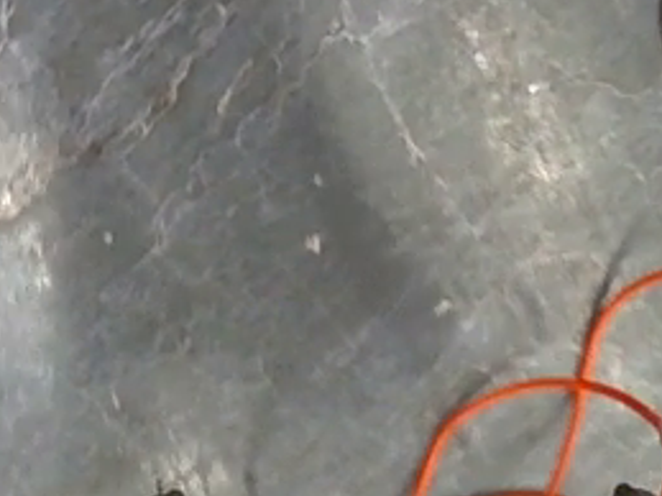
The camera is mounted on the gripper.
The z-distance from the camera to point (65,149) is 6.5 inches.
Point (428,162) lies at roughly 6.8 inches from the camera.
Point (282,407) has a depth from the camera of 7.1 inches.
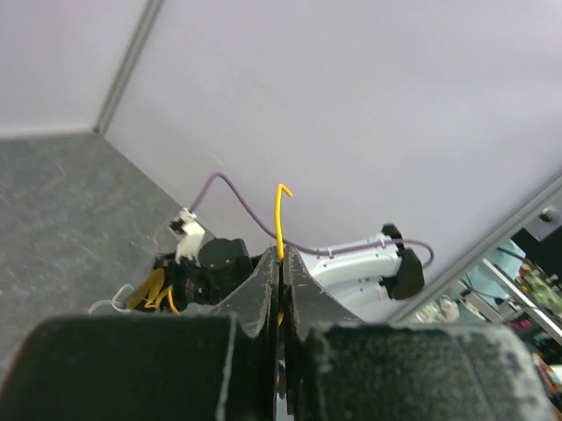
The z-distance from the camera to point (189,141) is 38.3 inches.
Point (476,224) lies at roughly 31.1 inches from the camera.
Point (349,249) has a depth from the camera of 22.7 inches.
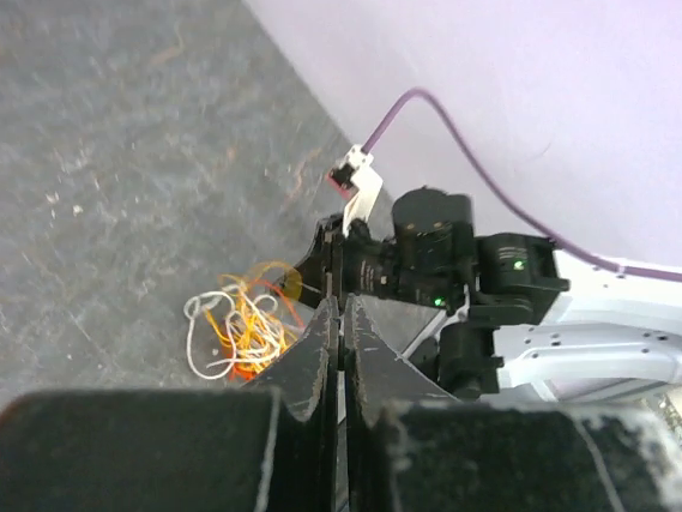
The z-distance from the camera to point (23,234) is 17.2 inches.
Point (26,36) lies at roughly 21.4 inches from the camera.
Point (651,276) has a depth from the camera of 16.5 inches.
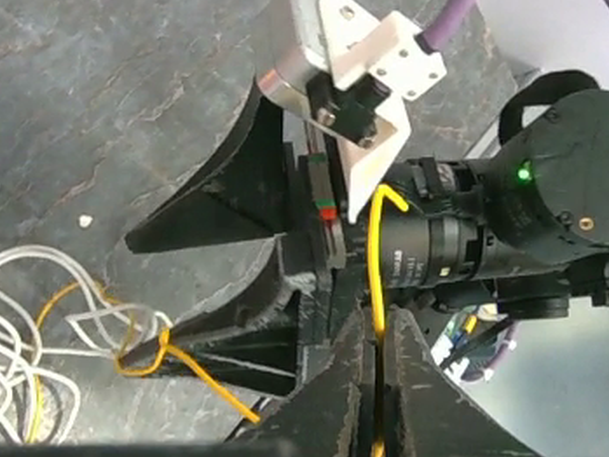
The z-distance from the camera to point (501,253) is 11.4 inches.
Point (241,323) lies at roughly 10.6 inches from the camera.
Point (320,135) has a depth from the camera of 10.9 inches.
